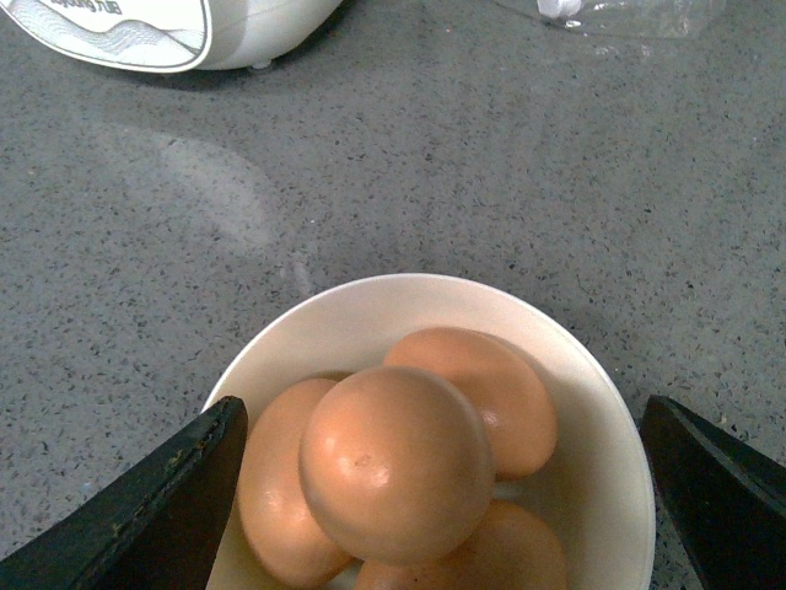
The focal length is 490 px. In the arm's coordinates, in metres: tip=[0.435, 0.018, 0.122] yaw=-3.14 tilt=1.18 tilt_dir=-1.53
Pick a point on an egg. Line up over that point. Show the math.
Egg: at (397, 466)
Going straight down, the gripper lands at: (432, 410)
Error right in the picture ≈ -0.006 m
Error up in the picture ≈ -0.014 m
Picture right, in the arm's axes = (cos(yaw), sin(yaw)) = (cos(-3.14), sin(-3.14)) = (-1.000, -0.002)
Picture up, in the arm's axes = (-sin(yaw), cos(yaw)) = (0.002, -1.000)
Move = error right · picture right + error up · picture up = -0.006 · (-1.000, -0.002) + (-0.014) · (0.002, -1.000) = (0.006, 0.014) m
Goal = tip + move = (0.435, 0.018) + (0.006, 0.014) = (0.441, 0.032) m
Distance to move = √(0.006² + 0.014²) = 0.015 m
Already lined up (within 0.02 m)? 0.015 < 0.02, so yes
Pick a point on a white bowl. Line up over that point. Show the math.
White bowl: at (337, 328)
Going straight down, the gripper lands at: (432, 410)
Error right in the picture ≈ -0.028 m
Error up in the picture ≈ 0.043 m
Picture right, in the arm's axes = (cos(yaw), sin(yaw)) = (cos(-3.14), sin(-3.14)) = (-1.000, -0.002)
Picture up, in the arm's axes = (-sin(yaw), cos(yaw)) = (0.002, -1.000)
Move = error right · picture right + error up · picture up = -0.028 · (-1.000, -0.002) + 0.043 · (0.002, -1.000) = (0.028, -0.043) m
Goal = tip + move = (0.435, 0.018) + (0.028, -0.043) = (0.463, -0.025) m
Distance to move = √(0.028² + (-0.043)²) = 0.051 m
Already lined up (within 0.02 m)? 0.051 ≥ 0.02, so no
